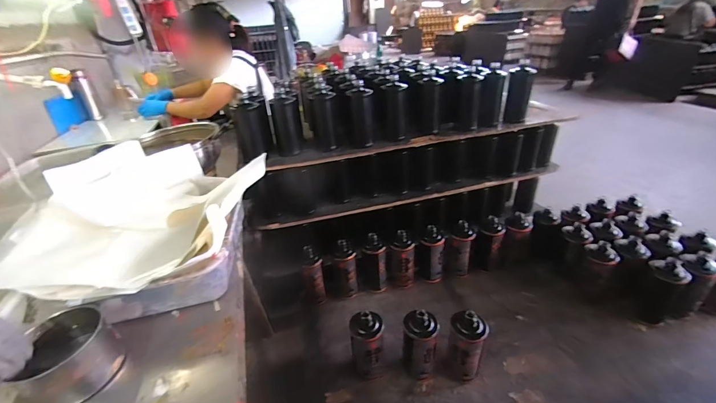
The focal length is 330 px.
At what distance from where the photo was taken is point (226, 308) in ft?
2.058

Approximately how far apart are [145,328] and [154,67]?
7.281 ft

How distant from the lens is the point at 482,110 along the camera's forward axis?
1.125m

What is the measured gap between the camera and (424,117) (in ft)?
3.610

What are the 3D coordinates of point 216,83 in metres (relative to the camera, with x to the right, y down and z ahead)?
(-0.623, -0.518, 1.445)

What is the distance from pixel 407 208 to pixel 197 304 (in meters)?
0.777

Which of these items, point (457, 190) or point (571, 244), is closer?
point (571, 244)

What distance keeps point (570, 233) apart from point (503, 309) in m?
0.308

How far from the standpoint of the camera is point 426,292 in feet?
3.429

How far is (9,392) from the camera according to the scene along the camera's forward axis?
1.662ft

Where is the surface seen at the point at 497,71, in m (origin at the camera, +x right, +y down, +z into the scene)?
(0.466, -0.434, 1.117)

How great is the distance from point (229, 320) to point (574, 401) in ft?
2.491

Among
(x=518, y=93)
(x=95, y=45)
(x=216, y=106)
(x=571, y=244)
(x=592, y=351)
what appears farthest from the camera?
(x=95, y=45)

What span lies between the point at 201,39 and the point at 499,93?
1.360 meters

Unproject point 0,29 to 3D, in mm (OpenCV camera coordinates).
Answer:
(-1389, -669, 1273)

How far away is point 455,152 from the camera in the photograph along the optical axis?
3.881ft

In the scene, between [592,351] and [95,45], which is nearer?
[592,351]

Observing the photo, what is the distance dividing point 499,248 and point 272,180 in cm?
75.3

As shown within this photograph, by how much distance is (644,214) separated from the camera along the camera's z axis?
105.6 cm

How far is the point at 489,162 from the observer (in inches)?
47.95

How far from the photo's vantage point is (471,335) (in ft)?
2.363

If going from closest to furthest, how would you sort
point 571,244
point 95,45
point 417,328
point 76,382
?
1. point 76,382
2. point 417,328
3. point 571,244
4. point 95,45

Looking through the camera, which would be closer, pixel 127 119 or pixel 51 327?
pixel 51 327
